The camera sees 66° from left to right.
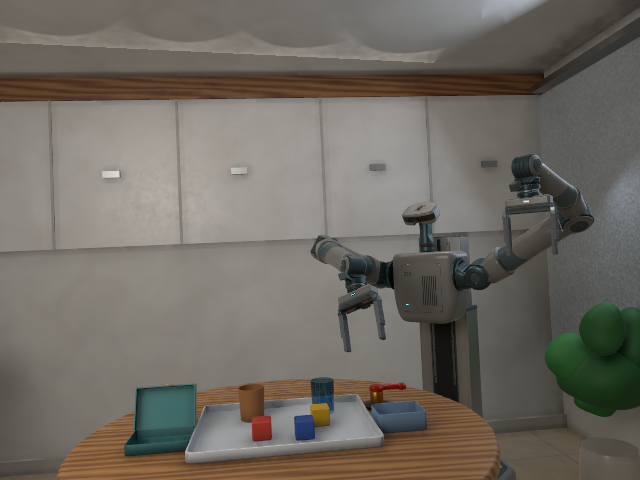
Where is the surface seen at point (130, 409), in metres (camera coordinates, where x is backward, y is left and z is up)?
(-3.037, 1.157, -1.035)

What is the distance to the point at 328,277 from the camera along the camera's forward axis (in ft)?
10.47

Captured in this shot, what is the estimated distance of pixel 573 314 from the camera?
2916 millimetres

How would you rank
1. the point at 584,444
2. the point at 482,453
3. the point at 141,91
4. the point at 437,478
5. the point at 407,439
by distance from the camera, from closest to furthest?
1. the point at 437,478
2. the point at 482,453
3. the point at 407,439
4. the point at 584,444
5. the point at 141,91

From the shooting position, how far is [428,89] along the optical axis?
3.25 m

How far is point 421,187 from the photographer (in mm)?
3239

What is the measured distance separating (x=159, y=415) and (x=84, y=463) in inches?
8.37

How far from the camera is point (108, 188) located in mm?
3034

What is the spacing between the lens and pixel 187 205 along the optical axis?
3080 millimetres

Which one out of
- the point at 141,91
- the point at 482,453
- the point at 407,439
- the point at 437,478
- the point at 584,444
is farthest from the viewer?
the point at 141,91

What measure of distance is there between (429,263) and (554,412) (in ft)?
6.47

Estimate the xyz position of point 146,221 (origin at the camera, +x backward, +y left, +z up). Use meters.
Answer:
(-3.051, 1.064, 0.113)

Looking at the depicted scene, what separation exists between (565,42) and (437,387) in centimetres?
209.9

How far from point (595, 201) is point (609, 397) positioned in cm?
103.7

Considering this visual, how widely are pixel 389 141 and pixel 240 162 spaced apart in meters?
0.97

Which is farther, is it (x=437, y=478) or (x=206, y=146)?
(x=206, y=146)

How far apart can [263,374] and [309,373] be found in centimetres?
29.0

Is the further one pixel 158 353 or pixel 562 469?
pixel 158 353

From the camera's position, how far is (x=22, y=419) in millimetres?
2971

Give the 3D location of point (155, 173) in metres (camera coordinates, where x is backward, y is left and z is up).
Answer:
(-3.066, 1.014, 0.410)

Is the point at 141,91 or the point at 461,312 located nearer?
the point at 461,312

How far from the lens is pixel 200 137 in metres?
3.10

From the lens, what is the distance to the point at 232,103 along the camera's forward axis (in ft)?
10.27
